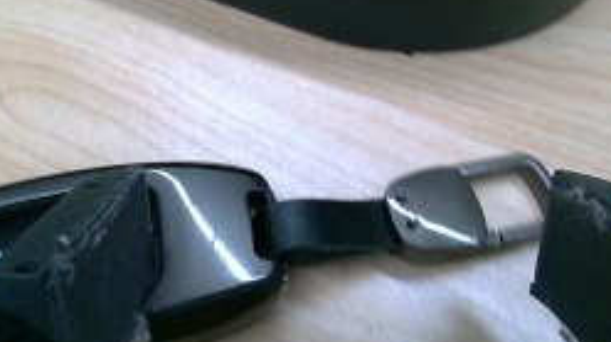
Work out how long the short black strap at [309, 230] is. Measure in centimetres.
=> About 3.1 cm
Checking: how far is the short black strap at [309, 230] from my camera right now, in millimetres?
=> About 112 mm
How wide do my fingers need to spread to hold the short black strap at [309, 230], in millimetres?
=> About 12 mm
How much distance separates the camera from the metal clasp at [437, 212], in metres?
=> About 0.121 m
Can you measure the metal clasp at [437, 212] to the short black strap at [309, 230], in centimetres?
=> About 3.1 cm
